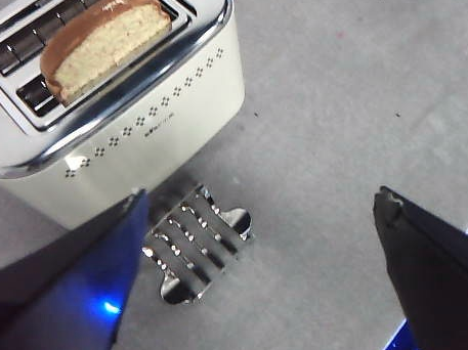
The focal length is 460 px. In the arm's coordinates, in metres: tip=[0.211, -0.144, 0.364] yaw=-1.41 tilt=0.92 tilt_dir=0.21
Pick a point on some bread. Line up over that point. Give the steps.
Bread: pixel (125, 23)
Where the gripper would land: (290, 342)
Error right in the picture: about -0.109 m
Error up in the picture: about 0.192 m
Picture right, in the arm's axes = (cos(yaw), sin(yaw)) = (cos(-1.41), sin(-1.41)) = (0.160, -0.987)
Picture up, in the arm's axes = (-sin(yaw), cos(yaw)) = (0.987, 0.160)
Move = error right * picture right + error up * picture up = -0.109 * (0.160, -0.987) + 0.192 * (0.987, 0.160) = (0.172, 0.138) m
Target = tip + move = (0.211, -0.144) + (0.172, 0.138) = (0.383, -0.006) m
Distance to move = sqrt(0.172^2 + 0.138^2) = 0.221 m
Lined up before the move (within 0.02 m)? 0.221 >= 0.02, so no
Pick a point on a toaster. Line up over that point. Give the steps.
Toaster: pixel (75, 158)
Where the gripper would land: (290, 342)
Error right in the picture: about -0.158 m
Error up in the picture: about 0.114 m
Picture right, in the arm's axes = (cos(yaw), sin(yaw)) = (cos(-1.41), sin(-1.41)) = (0.160, -0.987)
Picture up, in the arm's axes = (-sin(yaw), cos(yaw)) = (0.987, 0.160)
Move = error right * picture right + error up * picture up = -0.158 * (0.160, -0.987) + 0.114 * (0.987, 0.160) = (0.087, 0.174) m
Target = tip + move = (0.211, -0.144) + (0.087, 0.174) = (0.298, 0.030) m
Distance to move = sqrt(0.087^2 + 0.174^2) = 0.195 m
Lined up before the move (within 0.02 m)? 0.195 >= 0.02, so no
